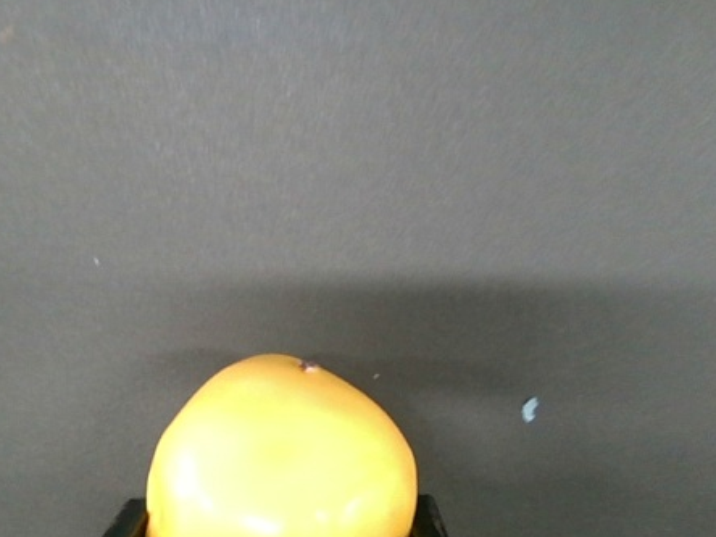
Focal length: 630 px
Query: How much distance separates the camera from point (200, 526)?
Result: ~12.4 cm
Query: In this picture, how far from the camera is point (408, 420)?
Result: ~17.4 cm
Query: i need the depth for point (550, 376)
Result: ~17.4 cm
